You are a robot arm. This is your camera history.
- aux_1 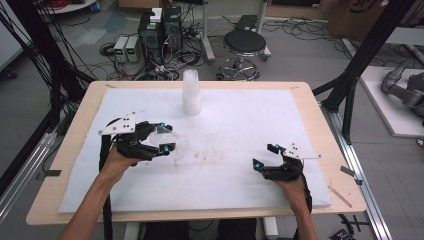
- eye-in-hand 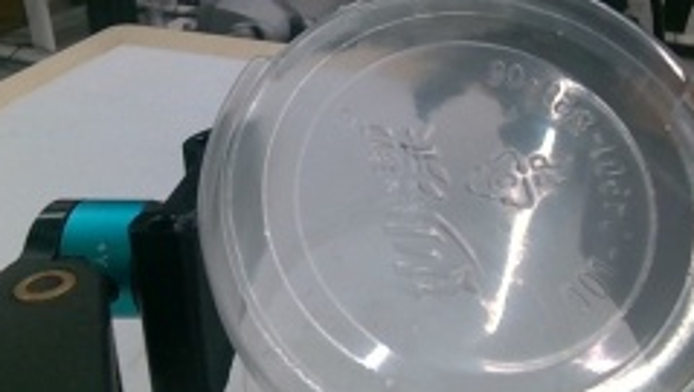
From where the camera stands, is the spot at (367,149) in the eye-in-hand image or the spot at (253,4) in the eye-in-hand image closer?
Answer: The spot at (367,149) in the eye-in-hand image.
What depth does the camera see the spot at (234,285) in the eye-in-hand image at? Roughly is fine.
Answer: 79mm.
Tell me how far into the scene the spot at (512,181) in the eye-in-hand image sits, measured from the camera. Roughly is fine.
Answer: 85mm.
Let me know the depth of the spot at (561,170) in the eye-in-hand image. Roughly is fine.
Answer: 84mm.
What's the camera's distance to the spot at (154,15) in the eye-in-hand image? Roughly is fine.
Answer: 2537mm.
